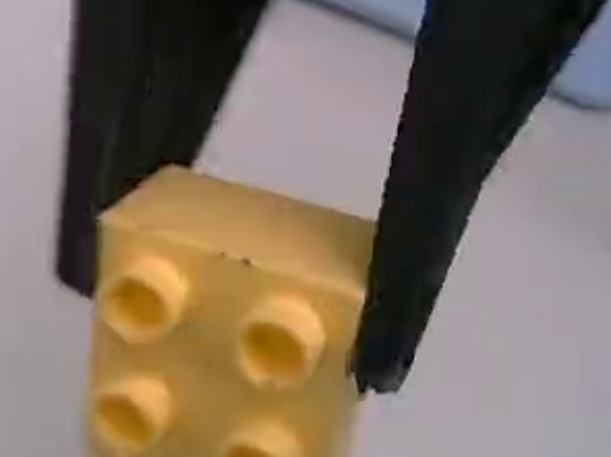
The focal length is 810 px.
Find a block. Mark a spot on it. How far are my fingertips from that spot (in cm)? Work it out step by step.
Where the fingertips would meet: pixel (237, 420), depth: about 9.5 cm
Block: pixel (222, 400), depth: about 9.3 cm
Forward = object depth - fingertip depth = 9.3 - 9.5 = -0.2 cm
Right of the fingertips: about -0.2 cm
Down from the fingertips: about -0.3 cm
Total distance = sqrt(forward^2 + right^2 + down^2) = sqrt((-0.2)^2 + (-0.2)^2 + (-0.3)^2) = 0.4 cm
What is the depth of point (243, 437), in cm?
9.0
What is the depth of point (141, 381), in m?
0.095
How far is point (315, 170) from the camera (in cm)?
42.3
